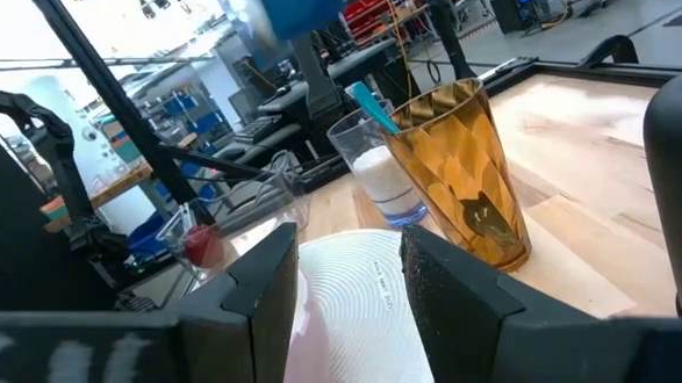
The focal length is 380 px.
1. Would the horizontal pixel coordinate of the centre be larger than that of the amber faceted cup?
no
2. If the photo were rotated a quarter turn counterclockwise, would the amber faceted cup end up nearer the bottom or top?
top
